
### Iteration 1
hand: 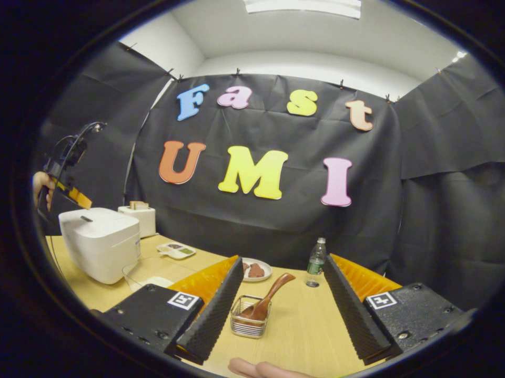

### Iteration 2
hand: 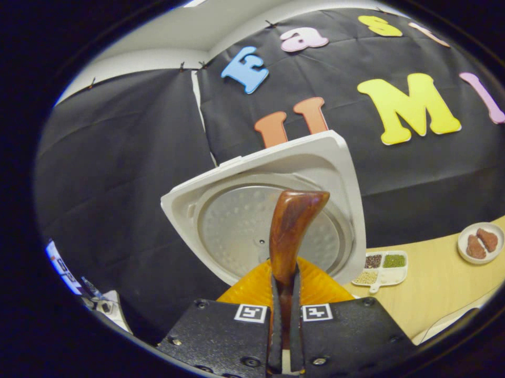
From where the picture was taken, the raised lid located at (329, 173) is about 0.130 metres away.
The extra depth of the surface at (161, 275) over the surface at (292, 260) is 0.615 metres.
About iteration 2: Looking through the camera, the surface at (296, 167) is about 0.139 metres away.
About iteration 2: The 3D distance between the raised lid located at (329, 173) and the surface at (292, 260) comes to 0.085 metres.
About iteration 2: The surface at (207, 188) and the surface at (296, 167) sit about 0.102 metres from each other.
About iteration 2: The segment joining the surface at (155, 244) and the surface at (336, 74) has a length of 1.238 metres.
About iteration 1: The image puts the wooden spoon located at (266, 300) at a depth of 0.279 metres.
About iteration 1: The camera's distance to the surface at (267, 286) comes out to 0.507 metres.
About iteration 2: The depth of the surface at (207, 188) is 0.186 metres.
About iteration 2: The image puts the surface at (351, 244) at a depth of 0.136 metres.
